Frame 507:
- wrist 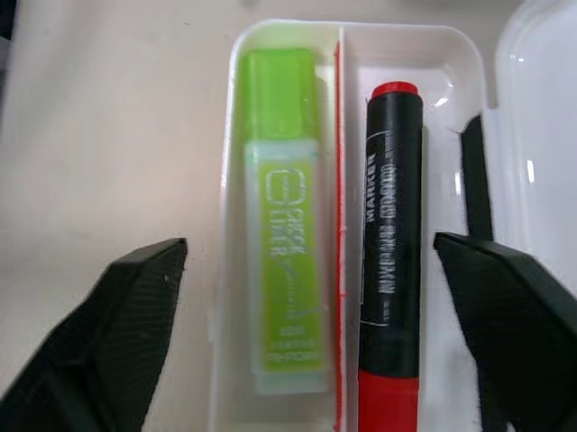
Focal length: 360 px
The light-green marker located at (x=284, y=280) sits 4.6 inches from the camera.
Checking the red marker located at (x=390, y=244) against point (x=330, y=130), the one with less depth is the red marker located at (x=390, y=244).
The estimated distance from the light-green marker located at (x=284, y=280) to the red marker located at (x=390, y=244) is 1.5 inches.
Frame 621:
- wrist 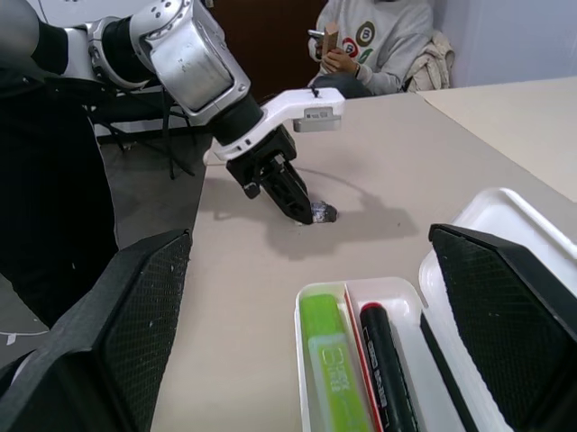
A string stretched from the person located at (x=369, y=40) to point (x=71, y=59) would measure 47.3 inches.
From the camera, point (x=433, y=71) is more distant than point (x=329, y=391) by 40.1 inches.
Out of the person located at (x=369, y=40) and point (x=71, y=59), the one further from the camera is the person located at (x=369, y=40).
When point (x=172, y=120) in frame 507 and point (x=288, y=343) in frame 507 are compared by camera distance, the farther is point (x=172, y=120) in frame 507.
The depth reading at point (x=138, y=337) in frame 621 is 2.6 inches.
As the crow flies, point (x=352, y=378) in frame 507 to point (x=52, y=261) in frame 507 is 4.6 inches.
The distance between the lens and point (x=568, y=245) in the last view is 6.6 inches.
